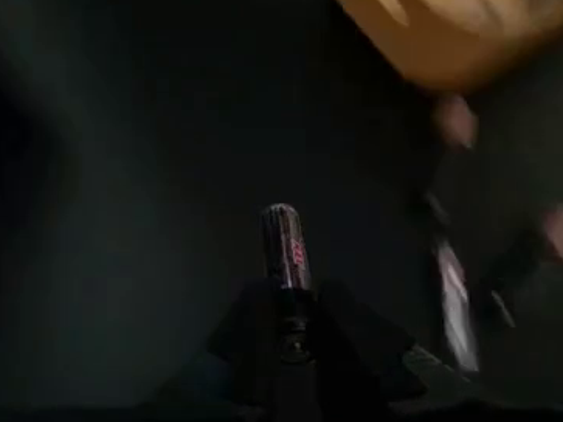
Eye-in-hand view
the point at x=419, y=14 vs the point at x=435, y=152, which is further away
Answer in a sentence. Ranking the point at x=419, y=14 and the point at x=435, y=152 by depth, the farther comes out as the point at x=435, y=152.
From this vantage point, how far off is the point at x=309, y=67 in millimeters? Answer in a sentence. The photo places the point at x=309, y=67 at a depth of 242 millimeters.
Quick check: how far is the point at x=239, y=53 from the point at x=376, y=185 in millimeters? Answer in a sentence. The distance of the point at x=239, y=53 from the point at x=376, y=185 is about 91 millimeters.
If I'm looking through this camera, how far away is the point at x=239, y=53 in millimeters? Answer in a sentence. The camera sees the point at x=239, y=53 at a depth of 242 millimeters.
